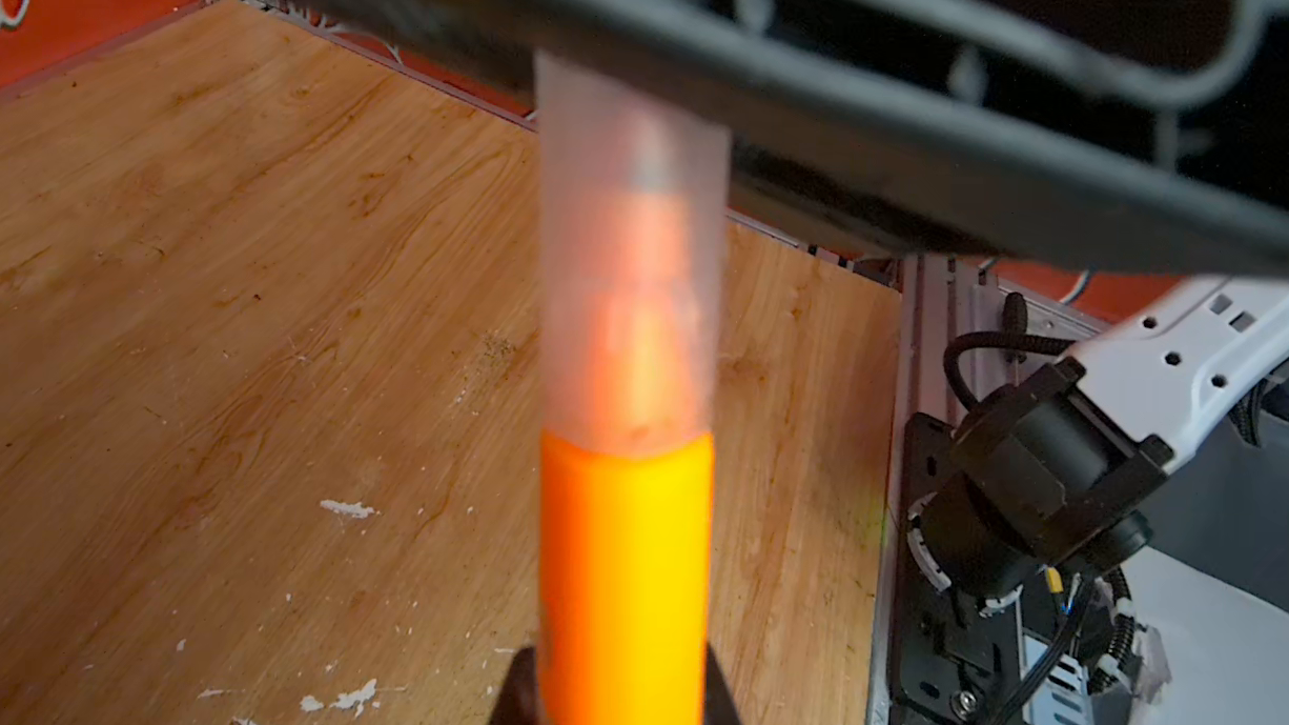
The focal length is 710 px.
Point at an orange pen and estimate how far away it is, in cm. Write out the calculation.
Pixel: (639, 656)
Opposite edges: (541, 494), (711, 494)
Span in the image = 711 − 541 = 170 px
Real span ≈ 1.4 cm
Distance = focal length × real span / span in the image = 710 × 1.4 / 170 = 5.8 cm
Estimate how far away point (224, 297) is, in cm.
46.5
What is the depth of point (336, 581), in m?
0.361
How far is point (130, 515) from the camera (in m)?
0.361
